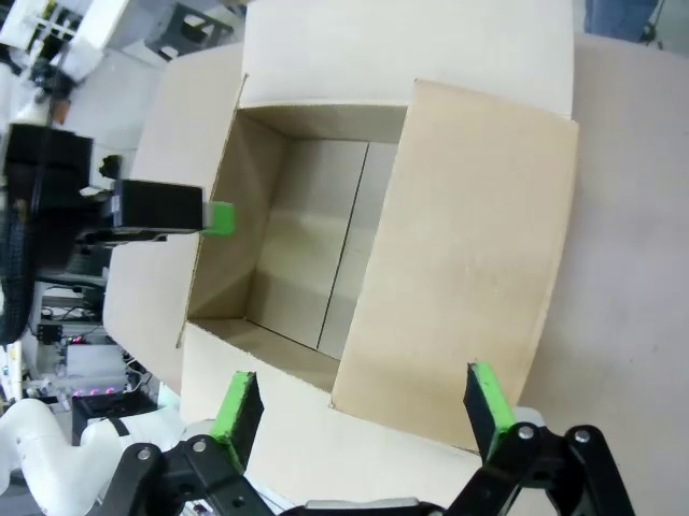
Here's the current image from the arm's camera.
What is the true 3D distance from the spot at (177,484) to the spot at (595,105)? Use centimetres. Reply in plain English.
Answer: Close to 42.2 centimetres.
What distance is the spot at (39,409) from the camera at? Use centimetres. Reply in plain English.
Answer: It's 52.3 centimetres away.
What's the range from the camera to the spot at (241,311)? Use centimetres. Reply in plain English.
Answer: Roughly 49.0 centimetres.
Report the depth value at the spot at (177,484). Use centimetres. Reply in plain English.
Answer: Roughly 8.7 centimetres from the viewpoint.
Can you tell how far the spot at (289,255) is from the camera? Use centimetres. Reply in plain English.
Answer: That's 46.6 centimetres.
